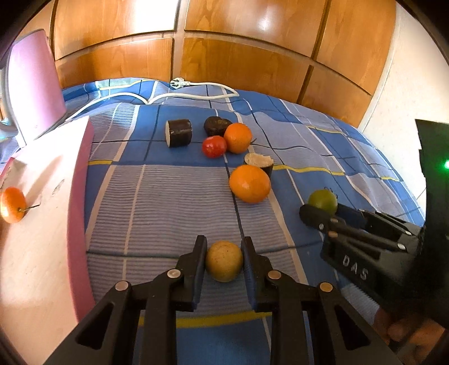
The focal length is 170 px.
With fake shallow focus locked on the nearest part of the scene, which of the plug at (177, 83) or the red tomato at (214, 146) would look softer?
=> The plug
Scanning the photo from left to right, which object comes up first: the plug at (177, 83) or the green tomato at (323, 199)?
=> The plug
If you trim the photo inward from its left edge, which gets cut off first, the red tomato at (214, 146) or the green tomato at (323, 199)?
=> The red tomato
